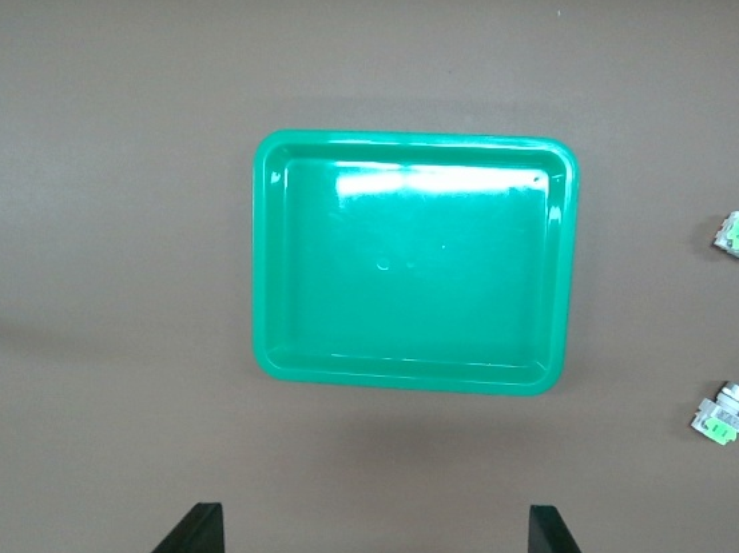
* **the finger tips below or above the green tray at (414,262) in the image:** below
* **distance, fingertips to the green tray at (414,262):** 41.6 cm
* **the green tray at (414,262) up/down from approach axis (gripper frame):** up by 9.0 cm
